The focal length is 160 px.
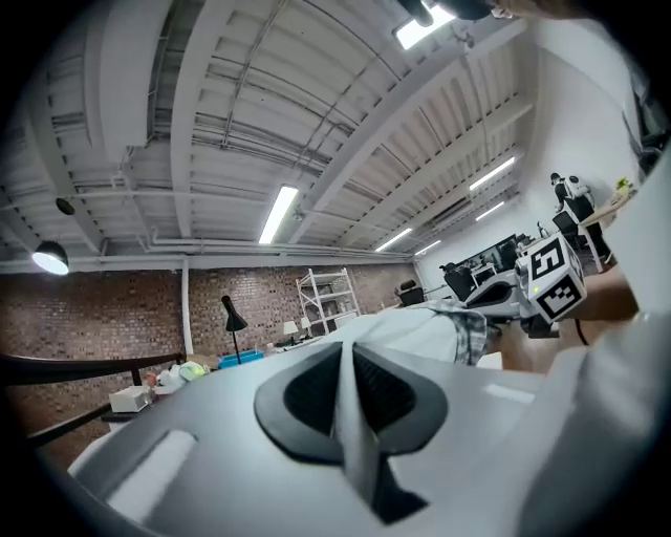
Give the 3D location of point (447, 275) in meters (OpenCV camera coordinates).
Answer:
(1.577, 0.158, 2.079)

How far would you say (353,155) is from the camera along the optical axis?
1.70 m

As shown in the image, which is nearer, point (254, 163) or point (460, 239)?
point (254, 163)

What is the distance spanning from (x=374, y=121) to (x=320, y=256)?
3.15 meters

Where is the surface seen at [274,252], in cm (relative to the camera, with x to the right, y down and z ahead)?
(-135.9, -25.7, 313.1)

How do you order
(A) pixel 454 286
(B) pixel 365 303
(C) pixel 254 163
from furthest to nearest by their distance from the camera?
(B) pixel 365 303, (A) pixel 454 286, (C) pixel 254 163

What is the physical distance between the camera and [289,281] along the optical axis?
3.31 metres

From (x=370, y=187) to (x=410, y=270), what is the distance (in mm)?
4483

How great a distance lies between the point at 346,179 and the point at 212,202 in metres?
2.01

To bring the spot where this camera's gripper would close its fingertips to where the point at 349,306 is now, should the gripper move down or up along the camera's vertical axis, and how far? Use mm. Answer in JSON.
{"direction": "down", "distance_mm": 872}

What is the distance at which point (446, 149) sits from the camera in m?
2.15

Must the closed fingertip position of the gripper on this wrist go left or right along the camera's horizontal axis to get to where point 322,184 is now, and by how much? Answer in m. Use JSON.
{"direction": "left", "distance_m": 0.264}

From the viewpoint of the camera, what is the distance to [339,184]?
206.0 centimetres

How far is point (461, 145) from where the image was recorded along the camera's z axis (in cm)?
196.2

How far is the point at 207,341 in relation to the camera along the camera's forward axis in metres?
1.91

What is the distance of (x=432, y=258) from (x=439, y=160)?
3.57 meters

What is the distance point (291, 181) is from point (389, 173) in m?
1.70

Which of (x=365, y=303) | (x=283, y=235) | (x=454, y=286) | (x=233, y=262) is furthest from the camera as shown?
(x=365, y=303)

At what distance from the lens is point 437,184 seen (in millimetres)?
3119

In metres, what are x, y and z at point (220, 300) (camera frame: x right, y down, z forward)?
(-2.043, 0.616, 2.314)

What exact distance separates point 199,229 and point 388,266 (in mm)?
5604

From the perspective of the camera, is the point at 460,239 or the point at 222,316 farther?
the point at 460,239

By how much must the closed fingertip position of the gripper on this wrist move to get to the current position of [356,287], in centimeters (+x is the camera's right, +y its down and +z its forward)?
(46.7, 59.6, 426.4)

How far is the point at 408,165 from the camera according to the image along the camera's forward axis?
244.8cm

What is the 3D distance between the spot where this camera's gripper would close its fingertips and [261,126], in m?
2.13

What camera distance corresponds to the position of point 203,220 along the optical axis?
2.11 m
